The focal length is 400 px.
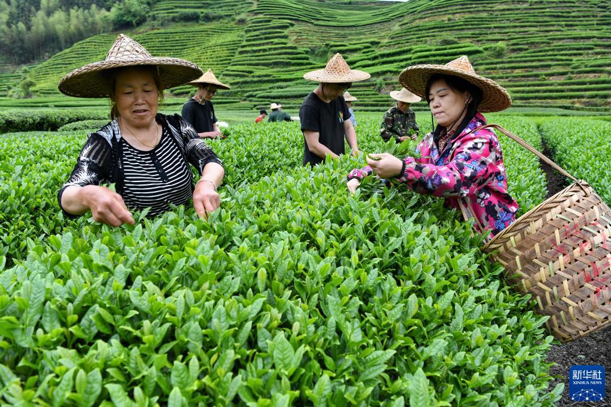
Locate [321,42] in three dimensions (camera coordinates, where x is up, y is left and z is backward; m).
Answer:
(23.34, -2.24, -58.47)

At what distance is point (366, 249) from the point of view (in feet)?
6.59

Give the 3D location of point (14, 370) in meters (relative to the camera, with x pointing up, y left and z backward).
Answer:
(-0.49, 0.85, -1.19)

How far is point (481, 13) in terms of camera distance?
54.1m

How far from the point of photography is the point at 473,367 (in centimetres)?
151

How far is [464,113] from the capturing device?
2529 mm

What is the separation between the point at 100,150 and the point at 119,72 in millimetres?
507

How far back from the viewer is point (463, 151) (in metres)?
2.23

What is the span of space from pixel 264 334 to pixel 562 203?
1637 mm

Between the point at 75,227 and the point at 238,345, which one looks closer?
the point at 238,345

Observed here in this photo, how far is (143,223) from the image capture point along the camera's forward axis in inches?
93.7

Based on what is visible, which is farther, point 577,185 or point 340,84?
point 340,84

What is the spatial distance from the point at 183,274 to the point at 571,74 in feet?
149

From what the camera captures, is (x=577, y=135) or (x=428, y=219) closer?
(x=428, y=219)

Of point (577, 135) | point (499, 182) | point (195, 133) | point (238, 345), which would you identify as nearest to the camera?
point (238, 345)

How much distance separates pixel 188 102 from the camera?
20.4 ft

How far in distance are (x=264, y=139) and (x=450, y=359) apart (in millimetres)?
5897

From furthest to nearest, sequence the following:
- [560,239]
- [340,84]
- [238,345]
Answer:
[340,84], [560,239], [238,345]

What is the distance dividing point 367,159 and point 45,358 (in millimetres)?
1668

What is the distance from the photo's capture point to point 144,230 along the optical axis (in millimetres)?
2057

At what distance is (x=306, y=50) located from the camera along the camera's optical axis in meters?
54.3

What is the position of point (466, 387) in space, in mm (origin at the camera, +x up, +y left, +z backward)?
(-666, -582, -1467)

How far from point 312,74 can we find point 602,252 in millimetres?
3582
